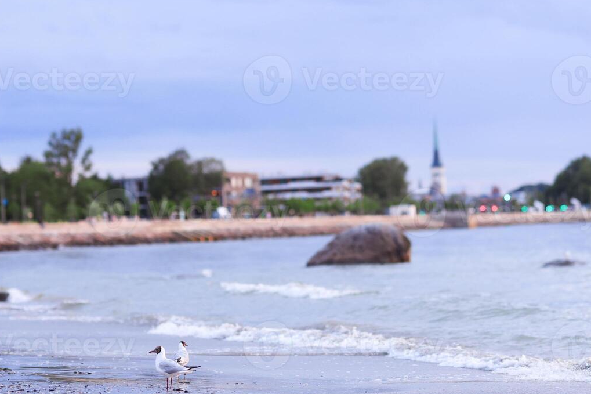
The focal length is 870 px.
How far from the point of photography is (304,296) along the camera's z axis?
2407cm

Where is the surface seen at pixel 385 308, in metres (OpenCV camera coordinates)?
(2.07, 2.57, 20.05)

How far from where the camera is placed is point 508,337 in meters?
14.4

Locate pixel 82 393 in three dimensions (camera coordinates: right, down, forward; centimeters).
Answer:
(-232, 215, 950)

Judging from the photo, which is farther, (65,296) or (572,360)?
(65,296)

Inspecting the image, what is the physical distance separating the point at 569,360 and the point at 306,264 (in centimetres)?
2902

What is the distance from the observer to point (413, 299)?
21474 mm

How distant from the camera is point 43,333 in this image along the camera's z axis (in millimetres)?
16509

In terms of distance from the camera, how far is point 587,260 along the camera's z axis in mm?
38589

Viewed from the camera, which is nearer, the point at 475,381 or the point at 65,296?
the point at 475,381

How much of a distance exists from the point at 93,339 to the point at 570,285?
14.6m

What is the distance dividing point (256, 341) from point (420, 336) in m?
2.88

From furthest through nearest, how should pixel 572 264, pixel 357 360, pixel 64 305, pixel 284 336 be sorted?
pixel 572 264 → pixel 64 305 → pixel 284 336 → pixel 357 360

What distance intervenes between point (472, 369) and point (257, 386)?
125 inches

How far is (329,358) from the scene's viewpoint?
1294 centimetres

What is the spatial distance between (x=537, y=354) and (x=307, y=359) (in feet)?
11.0

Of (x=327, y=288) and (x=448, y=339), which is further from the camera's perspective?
(x=327, y=288)

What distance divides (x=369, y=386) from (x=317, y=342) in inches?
191

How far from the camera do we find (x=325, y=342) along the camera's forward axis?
14.9 meters

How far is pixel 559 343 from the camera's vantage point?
44.1 ft

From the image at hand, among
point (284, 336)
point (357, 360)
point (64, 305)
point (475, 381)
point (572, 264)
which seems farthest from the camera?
point (572, 264)

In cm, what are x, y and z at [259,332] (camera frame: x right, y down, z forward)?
(-67, 253, 1628)

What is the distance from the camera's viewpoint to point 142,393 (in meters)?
9.53
